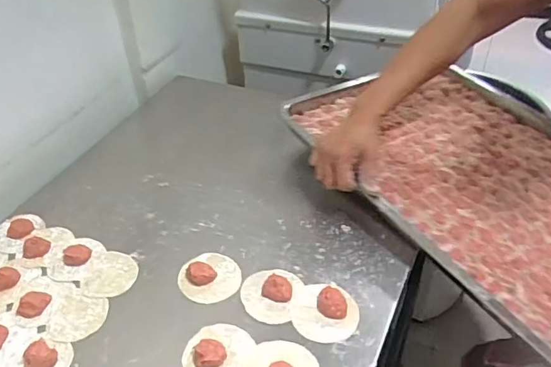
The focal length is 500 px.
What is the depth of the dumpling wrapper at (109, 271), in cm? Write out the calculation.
Edge pixels: (81, 280), (135, 280)
Physical size ≈ 7.7 cm
Size in the image = 135 - 81 = 54 px
Distance from the camera = focal length · physical size / size in the image = 500 · 7.7 / 54 = 71.3 cm
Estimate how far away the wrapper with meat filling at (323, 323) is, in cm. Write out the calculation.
Edge pixels: (291, 313), (359, 313)
Physical size ≈ 8.6 cm
Size in the image = 359 - 291 = 68 px
Distance from the camera = focal length · physical size / size in the image = 500 · 8.6 / 68 = 63.2 cm
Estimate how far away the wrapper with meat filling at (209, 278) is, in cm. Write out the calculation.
Edge pixels: (177, 278), (242, 278)
Physical size ≈ 9.0 cm
Size in the image = 242 - 177 = 65 px
Distance from the camera = focal length · physical size / size in the image = 500 · 9.0 / 65 = 69.2 cm
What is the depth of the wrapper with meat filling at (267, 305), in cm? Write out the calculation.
Edge pixels: (241, 286), (304, 286)
Physical size ≈ 8.2 cm
Size in the image = 304 - 241 = 63 px
Distance from the camera = focal length · physical size / size in the image = 500 · 8.2 / 63 = 65.1 cm
